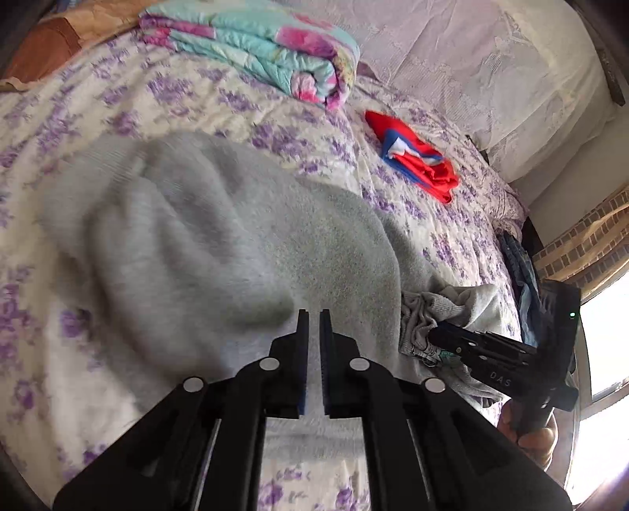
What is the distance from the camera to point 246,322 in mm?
126

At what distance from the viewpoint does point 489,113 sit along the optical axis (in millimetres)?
549

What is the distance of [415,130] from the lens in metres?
0.609

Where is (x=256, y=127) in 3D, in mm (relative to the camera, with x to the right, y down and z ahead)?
(-65, -152, 247)

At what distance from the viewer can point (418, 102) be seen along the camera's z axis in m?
0.607

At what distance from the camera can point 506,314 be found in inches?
17.33

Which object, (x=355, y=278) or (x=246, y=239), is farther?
(x=355, y=278)

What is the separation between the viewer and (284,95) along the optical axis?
12.61 inches

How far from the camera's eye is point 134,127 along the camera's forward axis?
157mm

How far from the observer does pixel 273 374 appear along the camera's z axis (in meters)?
0.070

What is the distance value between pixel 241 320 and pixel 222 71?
1.183 feet

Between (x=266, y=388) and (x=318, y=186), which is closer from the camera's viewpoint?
(x=266, y=388)

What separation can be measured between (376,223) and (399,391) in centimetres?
17.4

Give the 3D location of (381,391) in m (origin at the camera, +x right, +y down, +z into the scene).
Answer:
(0.021, 0.040, 0.062)

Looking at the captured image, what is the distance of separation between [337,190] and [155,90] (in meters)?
0.244

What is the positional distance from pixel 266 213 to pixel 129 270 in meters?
0.094

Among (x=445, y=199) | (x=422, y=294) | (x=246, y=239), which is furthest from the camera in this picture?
(x=445, y=199)
